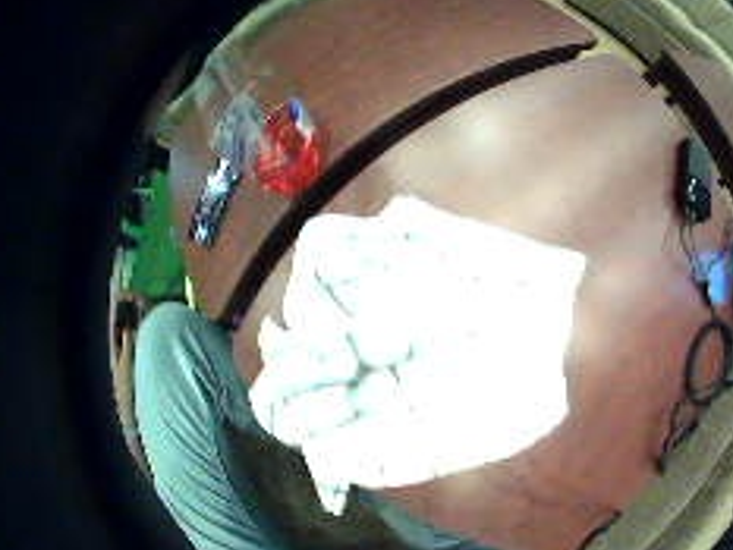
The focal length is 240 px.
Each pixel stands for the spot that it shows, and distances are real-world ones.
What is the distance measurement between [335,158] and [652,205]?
402mm

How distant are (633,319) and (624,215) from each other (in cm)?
13.1

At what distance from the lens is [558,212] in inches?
7.51

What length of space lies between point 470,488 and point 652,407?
280mm

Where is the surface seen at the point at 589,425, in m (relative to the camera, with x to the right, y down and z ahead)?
(0.242, 0.178, 0.153)

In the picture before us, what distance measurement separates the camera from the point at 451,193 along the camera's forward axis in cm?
22.6

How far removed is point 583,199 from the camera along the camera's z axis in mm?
183

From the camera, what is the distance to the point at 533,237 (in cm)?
19.7

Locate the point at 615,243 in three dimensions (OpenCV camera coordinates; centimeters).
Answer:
(26.3, -4.9, 16.6)

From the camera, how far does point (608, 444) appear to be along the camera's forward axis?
0.138m

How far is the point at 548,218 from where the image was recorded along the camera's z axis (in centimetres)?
19.3

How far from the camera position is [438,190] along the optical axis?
9.05 inches

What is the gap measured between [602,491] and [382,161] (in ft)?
1.758

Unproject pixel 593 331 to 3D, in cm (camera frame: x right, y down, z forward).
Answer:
(23.0, 5.5, 16.6)

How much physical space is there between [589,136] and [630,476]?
0.510 metres

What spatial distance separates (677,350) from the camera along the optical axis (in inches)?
4.42

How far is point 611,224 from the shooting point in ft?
0.554

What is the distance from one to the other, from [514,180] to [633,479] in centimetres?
47.9
